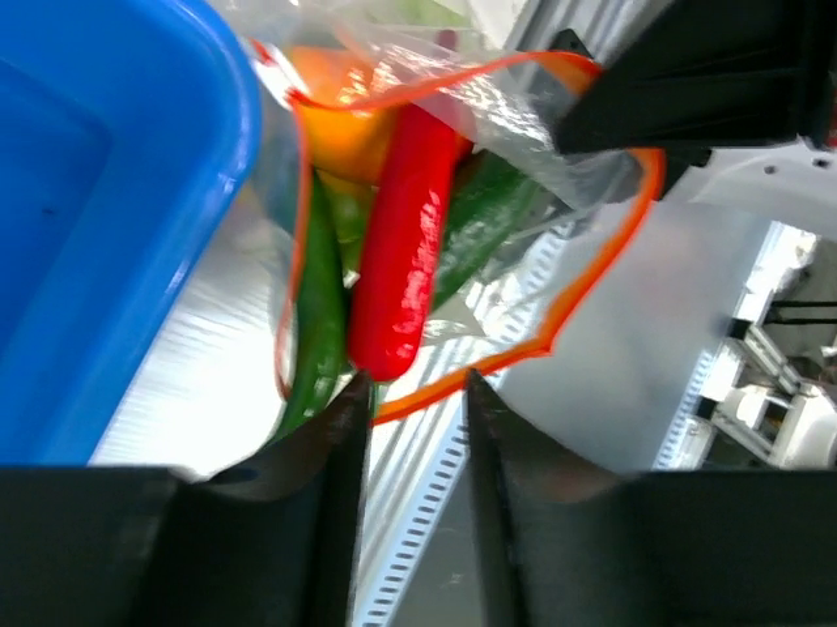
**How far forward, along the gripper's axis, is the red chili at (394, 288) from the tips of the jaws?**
4.9 cm

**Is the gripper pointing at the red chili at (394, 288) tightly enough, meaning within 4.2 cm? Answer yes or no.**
yes

